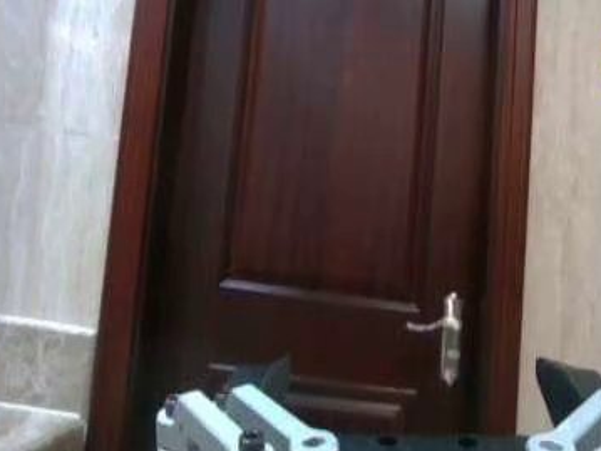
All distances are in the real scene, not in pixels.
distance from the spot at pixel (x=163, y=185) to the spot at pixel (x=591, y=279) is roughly 83.8 cm
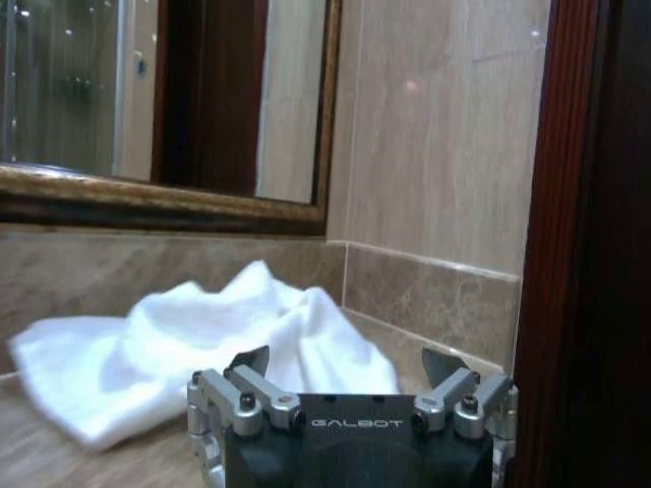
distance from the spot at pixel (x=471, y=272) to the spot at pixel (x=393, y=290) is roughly 14.8 cm
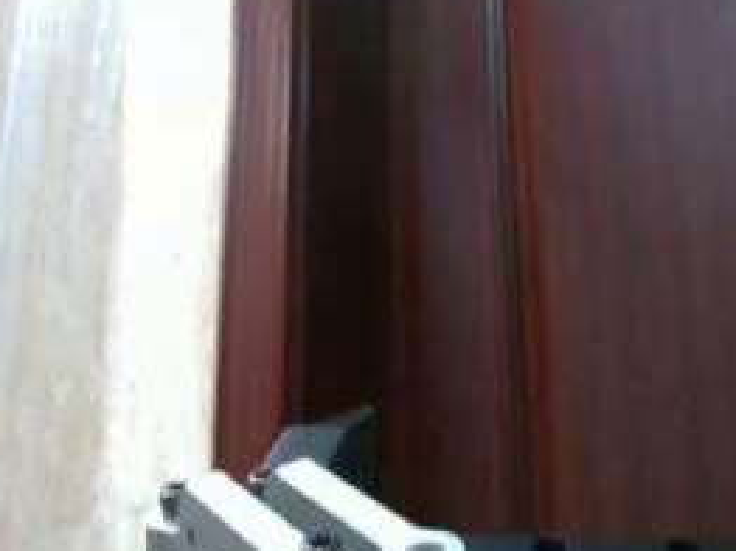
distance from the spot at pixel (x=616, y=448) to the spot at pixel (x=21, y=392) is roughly 59.1 cm
